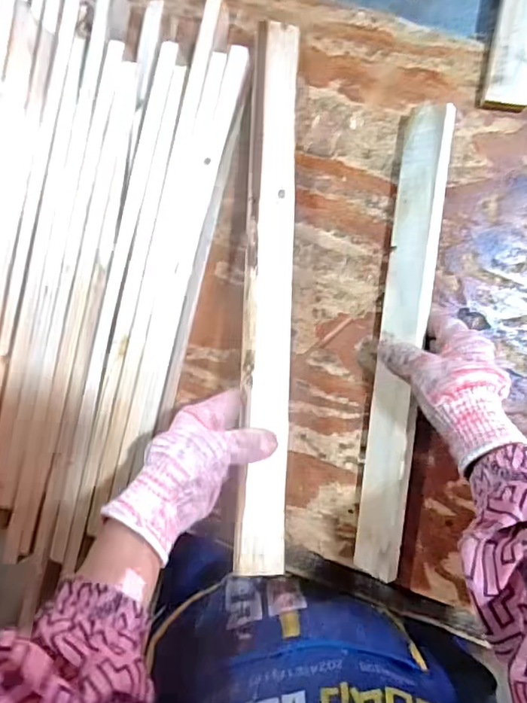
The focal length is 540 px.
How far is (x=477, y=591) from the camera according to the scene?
33.7 cm

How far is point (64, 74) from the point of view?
502 millimetres

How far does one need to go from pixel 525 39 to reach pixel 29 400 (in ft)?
1.841

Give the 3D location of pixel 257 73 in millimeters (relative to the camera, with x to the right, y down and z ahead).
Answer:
(-5, -257, 495)

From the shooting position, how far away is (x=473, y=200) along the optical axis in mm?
504

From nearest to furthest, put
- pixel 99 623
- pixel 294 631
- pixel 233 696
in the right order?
1. pixel 99 623
2. pixel 233 696
3. pixel 294 631

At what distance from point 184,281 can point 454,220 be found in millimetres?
261

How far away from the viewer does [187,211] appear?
19.28 inches

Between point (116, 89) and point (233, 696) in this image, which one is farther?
point (116, 89)

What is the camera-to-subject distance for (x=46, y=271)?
1.659 ft

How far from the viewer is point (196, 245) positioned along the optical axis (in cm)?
49.0

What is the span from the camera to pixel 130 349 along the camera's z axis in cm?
49.6

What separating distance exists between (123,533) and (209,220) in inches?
11.34

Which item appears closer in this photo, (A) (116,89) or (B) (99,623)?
(B) (99,623)

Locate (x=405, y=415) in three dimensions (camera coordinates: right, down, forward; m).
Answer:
(0.125, 0.056, 0.474)

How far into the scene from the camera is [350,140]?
1.691ft

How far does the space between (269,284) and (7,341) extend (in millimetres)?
255

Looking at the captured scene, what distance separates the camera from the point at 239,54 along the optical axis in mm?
487

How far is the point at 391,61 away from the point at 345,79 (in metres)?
0.047

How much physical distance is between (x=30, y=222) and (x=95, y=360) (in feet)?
0.480

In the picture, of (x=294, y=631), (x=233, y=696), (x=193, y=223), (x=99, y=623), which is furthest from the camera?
(x=193, y=223)

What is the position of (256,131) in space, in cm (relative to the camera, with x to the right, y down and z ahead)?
(-0.6, -20.0, 48.7)
